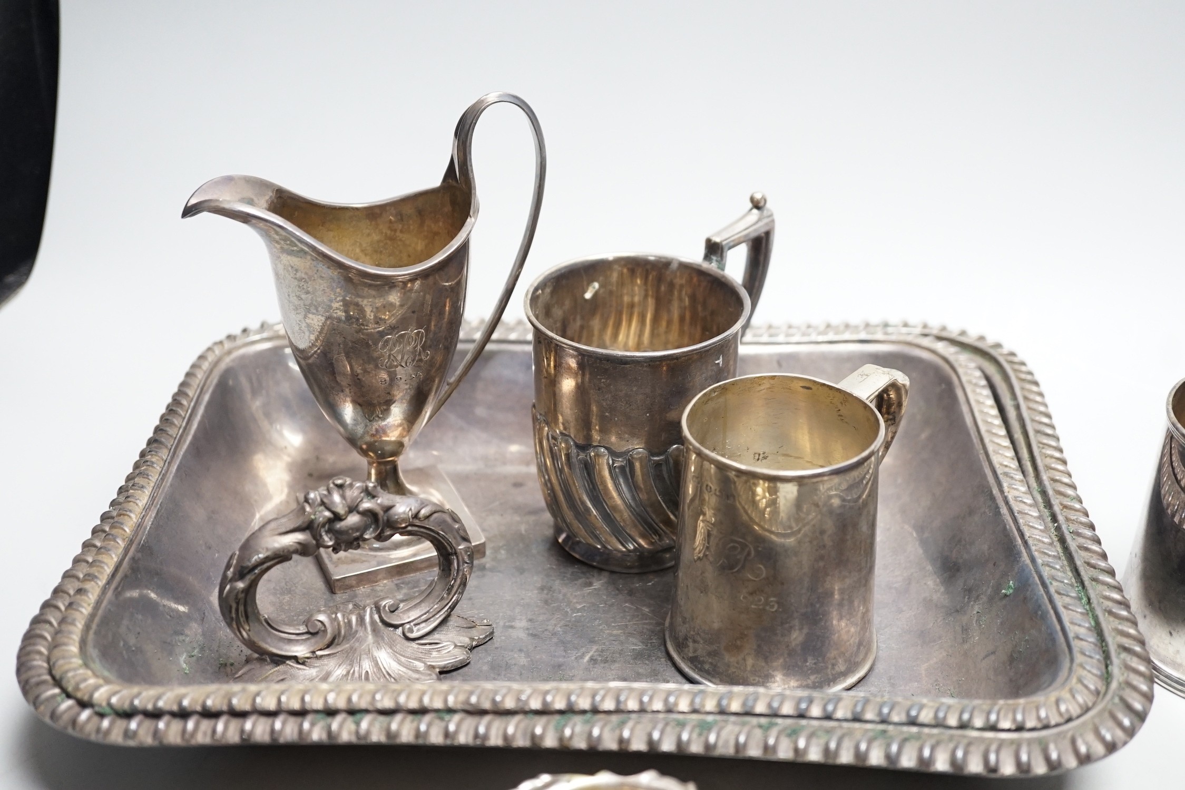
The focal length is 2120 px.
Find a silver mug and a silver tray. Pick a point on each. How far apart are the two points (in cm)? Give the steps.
Silver mug: at (633, 385), depth ≈ 54.6 cm
Silver tray: at (590, 631), depth ≈ 55.9 cm
Gap across the image ≈ 6.6 cm
Depth gap = 55.9 - 54.6 = 1.3 cm
Straight-line distance = √(gap across the image² + depth gap²) = √(6.6² + 1.3²) = 6.7 cm
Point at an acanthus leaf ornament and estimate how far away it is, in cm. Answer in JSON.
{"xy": [355, 624], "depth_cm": 53.5}
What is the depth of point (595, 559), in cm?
58.6
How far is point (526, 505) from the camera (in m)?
0.620
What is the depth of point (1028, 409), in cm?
60.8
